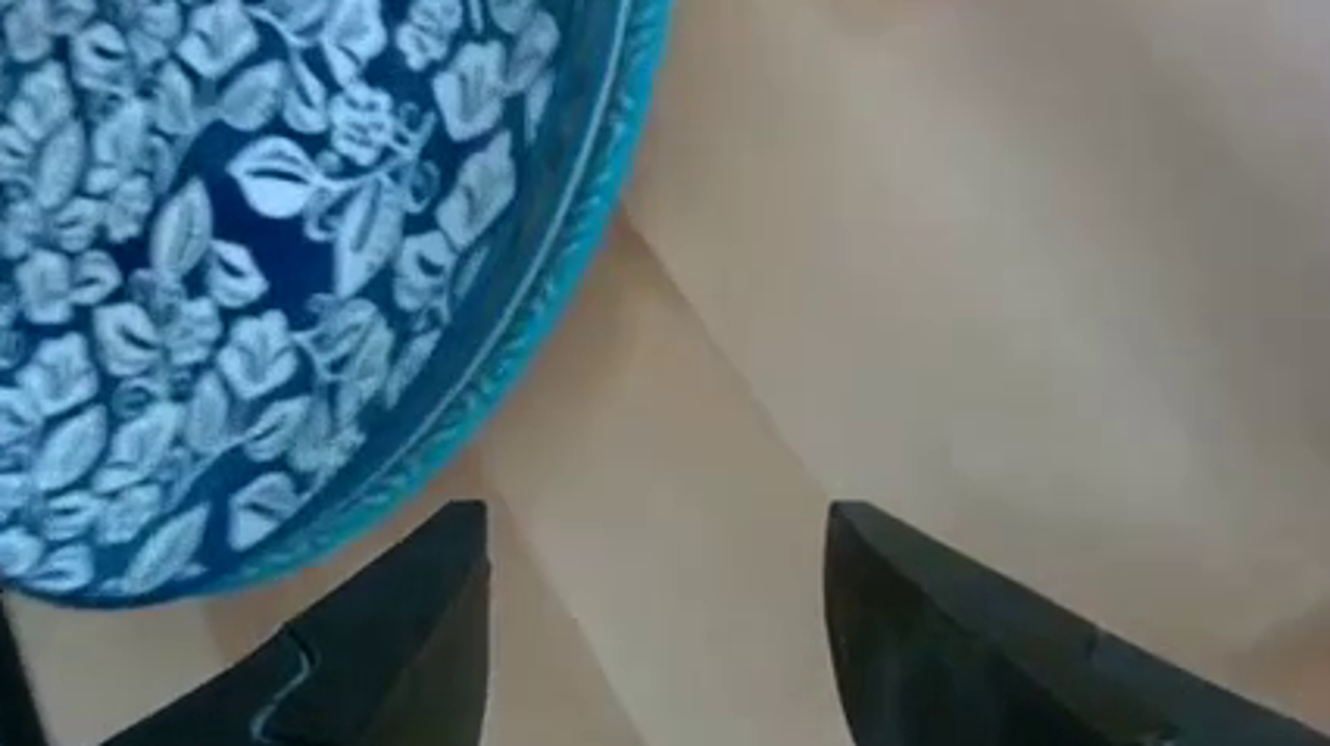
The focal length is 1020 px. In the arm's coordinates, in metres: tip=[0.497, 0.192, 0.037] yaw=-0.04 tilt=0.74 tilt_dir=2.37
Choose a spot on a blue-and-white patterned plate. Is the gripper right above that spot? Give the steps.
Blue-and-white patterned plate: pixel (251, 70)
Where the gripper would land: (834, 531)
Error right in the picture ~ -0.093 m
Error up in the picture ~ 0.078 m
Picture right, in the arm's axes = (cos(yaw), sin(yaw)) = (cos(-0.04), sin(-0.04)) = (0.999, -0.040)
Picture up, in the arm's axes = (-sin(yaw), cos(yaw)) = (0.040, 0.999)
Move = error right * picture right + error up * picture up = -0.093 * (0.999, -0.040) + 0.078 * (0.040, 0.999) = (-0.090, 0.082) m
New position = tip + move = (0.497, 0.192) + (-0.090, 0.082) = (0.407, 0.274) m
Length of the move = sqrt((-0.090)**2 + 0.082**2) = 0.122 m
Lined up (within 0.02 m)? 0.122 >= 0.02, so no
